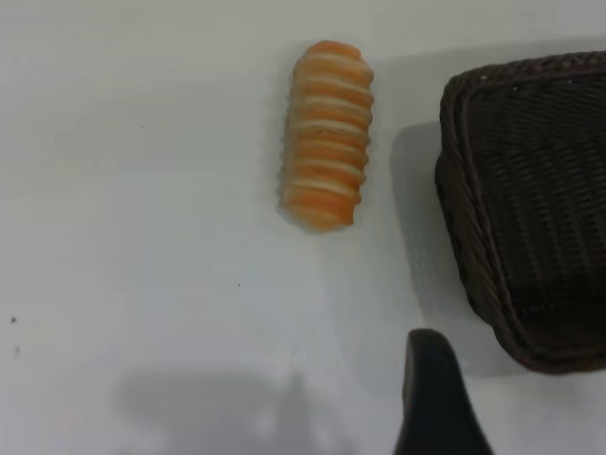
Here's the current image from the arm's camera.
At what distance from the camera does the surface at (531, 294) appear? 46.3 centimeters
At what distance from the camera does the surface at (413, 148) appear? 49.1 centimeters
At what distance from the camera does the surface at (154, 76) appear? 47.9 centimeters
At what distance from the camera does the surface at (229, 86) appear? 48.5 centimeters
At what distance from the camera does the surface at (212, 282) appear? 44.1 centimeters
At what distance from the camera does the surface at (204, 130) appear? 47.2 centimeters
